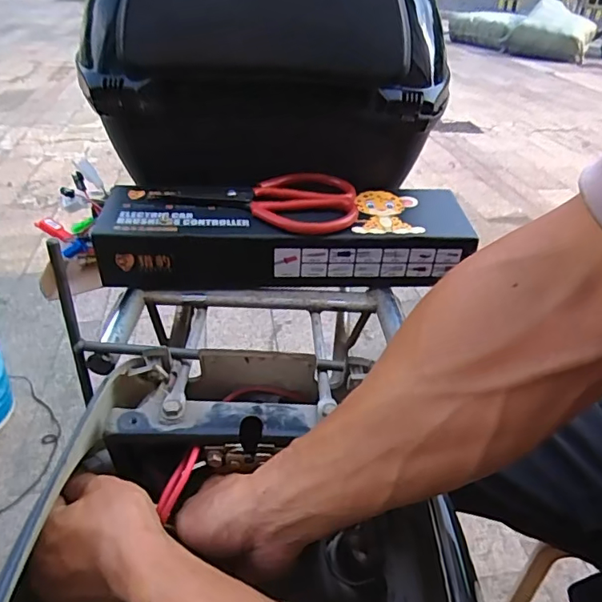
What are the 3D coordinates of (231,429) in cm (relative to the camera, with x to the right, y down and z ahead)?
(-4.8, 9.0, 36.4)

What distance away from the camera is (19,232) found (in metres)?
1.875

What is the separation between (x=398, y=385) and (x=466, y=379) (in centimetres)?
3.6

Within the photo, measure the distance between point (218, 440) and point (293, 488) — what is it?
0.235 ft

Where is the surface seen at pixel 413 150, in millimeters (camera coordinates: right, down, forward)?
(110, -147, 509)

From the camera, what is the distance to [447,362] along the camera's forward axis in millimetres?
255

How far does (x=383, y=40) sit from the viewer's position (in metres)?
0.525

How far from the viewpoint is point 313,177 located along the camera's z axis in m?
0.532

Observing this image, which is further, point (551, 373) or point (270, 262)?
point (270, 262)

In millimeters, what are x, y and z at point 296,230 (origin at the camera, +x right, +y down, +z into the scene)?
(-4, -62, 456)

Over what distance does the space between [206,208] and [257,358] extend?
165 millimetres

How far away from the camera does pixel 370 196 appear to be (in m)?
0.517

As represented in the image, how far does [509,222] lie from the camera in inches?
84.76

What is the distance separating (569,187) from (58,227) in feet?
8.231

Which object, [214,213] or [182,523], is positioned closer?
[182,523]

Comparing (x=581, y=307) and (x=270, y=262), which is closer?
(x=581, y=307)

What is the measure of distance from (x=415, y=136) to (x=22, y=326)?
53.10 inches

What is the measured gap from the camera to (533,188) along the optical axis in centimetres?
243.6

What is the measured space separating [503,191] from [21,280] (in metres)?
2.008

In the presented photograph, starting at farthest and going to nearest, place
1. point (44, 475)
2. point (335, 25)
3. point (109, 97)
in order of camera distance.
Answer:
point (44, 475) > point (335, 25) > point (109, 97)

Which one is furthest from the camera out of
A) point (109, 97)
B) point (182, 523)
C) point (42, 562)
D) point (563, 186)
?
point (563, 186)

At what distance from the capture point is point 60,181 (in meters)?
2.191

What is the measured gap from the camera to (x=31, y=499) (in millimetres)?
1047
